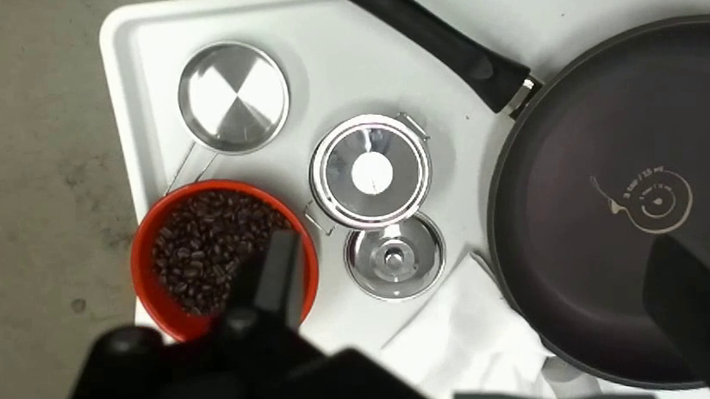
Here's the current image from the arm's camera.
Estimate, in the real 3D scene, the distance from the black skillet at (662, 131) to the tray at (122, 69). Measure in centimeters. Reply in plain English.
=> As the crow flies, the black skillet at (662, 131) to the tray at (122, 69) is 45.8cm.
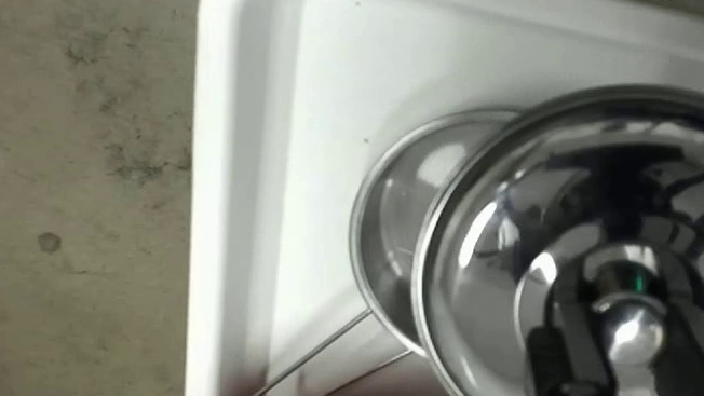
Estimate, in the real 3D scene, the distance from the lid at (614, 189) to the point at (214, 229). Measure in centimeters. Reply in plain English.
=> As the crow flies, the lid at (614, 189) to the point at (214, 229) is 15.0cm.
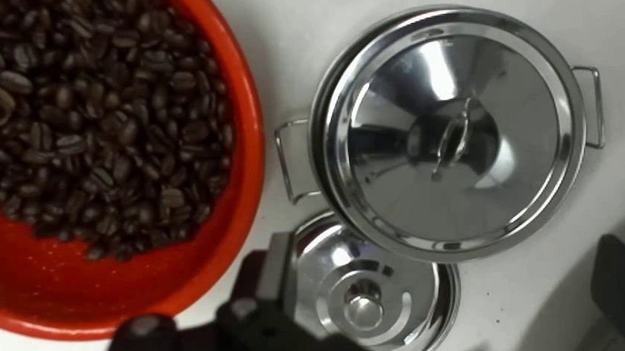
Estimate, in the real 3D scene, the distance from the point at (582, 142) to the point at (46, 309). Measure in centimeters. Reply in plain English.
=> As the crow flies, the point at (582, 142) to the point at (46, 309) is 22.4cm.
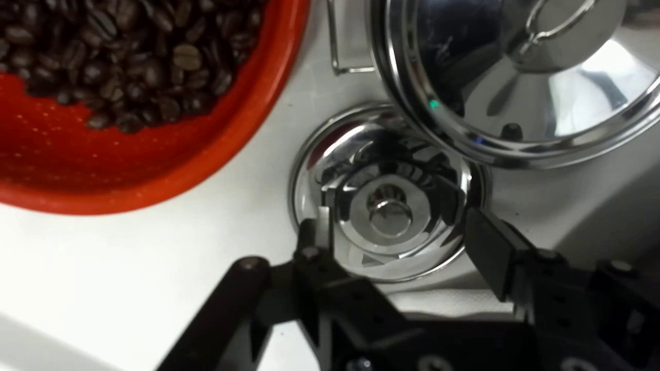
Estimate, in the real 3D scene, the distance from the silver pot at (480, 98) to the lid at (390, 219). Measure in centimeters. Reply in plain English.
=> As the crow flies, the silver pot at (480, 98) to the lid at (390, 219) is 6.5cm.
